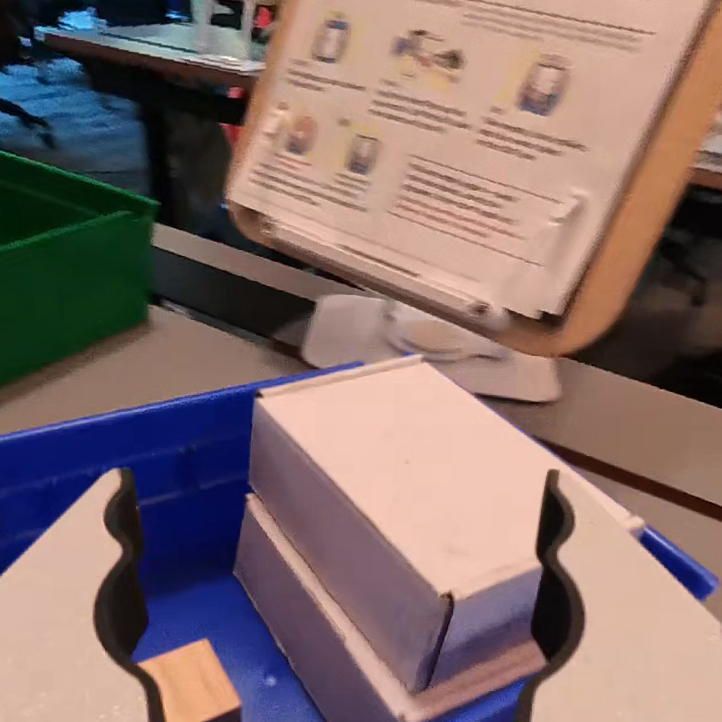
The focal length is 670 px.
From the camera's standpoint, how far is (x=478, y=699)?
0.247 m

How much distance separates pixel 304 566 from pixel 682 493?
325 mm

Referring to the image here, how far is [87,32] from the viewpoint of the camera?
2.381 meters

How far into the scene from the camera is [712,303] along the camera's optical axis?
2.998m

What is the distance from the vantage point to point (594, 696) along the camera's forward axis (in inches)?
2.84

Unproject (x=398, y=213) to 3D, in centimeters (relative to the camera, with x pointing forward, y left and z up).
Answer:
(52.9, -2.6, 9.5)

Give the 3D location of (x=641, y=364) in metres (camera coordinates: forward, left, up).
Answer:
(2.416, -0.968, -0.054)

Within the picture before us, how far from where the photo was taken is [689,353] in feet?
8.348

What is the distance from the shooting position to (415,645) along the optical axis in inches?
9.31

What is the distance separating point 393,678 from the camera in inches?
9.72

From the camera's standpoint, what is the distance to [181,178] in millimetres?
2896

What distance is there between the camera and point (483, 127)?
510 millimetres

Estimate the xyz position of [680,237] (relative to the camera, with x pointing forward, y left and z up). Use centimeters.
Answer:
(338.4, -147.2, 49.6)
